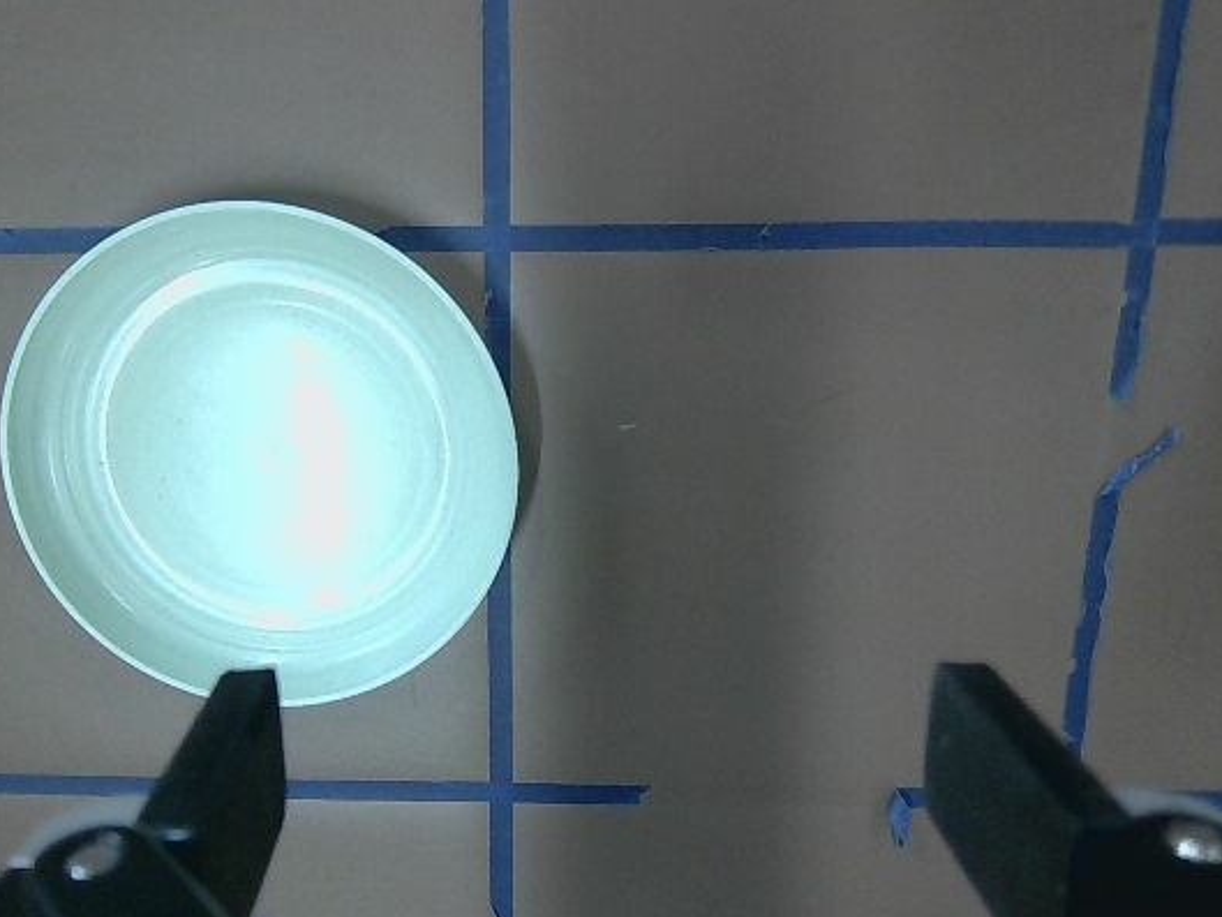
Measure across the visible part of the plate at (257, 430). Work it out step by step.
Actual span ≈ 19.7 cm
Edges: (0, 419), (516, 482)
Span in the image = √((516 − 0)² + (482 − 419)²) = 520 px
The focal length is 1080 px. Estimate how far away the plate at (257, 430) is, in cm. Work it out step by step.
Depth = focal length × actual span / span in the image = 1080 × 19.7 / 520 = 40.9 cm
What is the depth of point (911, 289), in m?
0.404
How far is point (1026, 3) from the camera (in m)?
0.378
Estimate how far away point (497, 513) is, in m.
0.413
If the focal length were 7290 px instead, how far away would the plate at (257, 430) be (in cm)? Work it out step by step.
Depth = focal length × actual span / span in the image = 7290 × 19.7 / 520 = 276.2 cm
